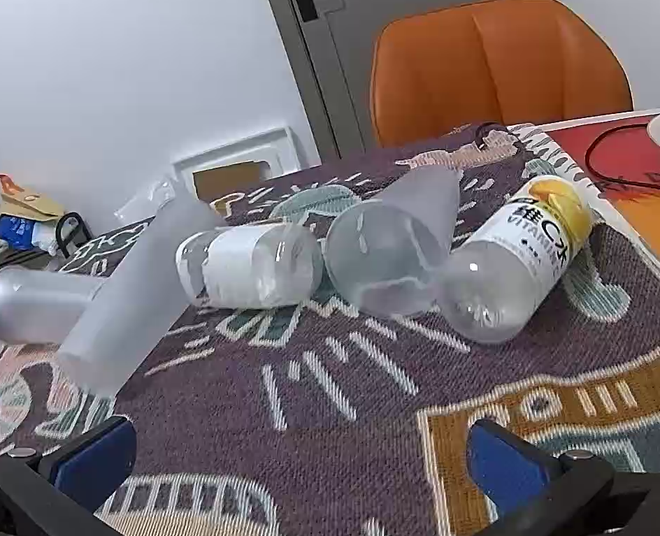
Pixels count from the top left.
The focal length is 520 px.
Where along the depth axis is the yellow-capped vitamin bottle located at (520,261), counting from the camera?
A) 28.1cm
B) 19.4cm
A
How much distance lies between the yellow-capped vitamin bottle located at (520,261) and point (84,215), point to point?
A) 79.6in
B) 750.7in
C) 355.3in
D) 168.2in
A
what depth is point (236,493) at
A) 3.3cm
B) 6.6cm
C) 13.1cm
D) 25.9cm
D
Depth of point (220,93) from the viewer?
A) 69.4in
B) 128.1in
A
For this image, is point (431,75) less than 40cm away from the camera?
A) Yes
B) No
B
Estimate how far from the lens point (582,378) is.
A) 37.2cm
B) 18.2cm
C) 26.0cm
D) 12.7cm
C
